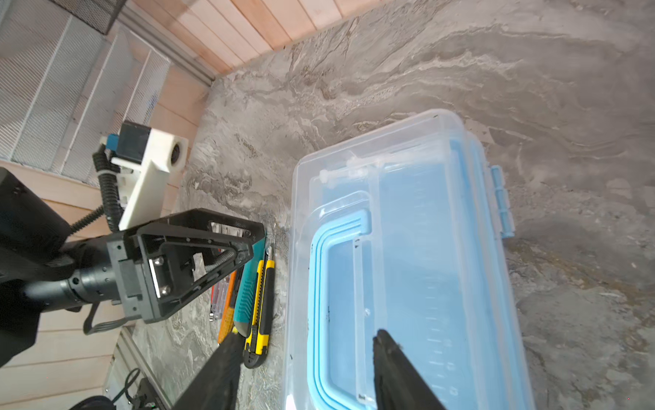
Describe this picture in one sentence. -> A light blue plastic case with a clear lid lies on a grey marbled surface beside several utility knives, with another robot arm's gripper at the left and black gripper fingers at the bottom edge.
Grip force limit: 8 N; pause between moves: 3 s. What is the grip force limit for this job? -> The grip force limit is 8 N.
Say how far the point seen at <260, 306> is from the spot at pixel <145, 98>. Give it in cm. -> 53.9
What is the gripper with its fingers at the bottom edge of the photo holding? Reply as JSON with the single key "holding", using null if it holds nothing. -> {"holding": null}
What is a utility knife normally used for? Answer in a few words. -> Cutting things like cardboard or tape
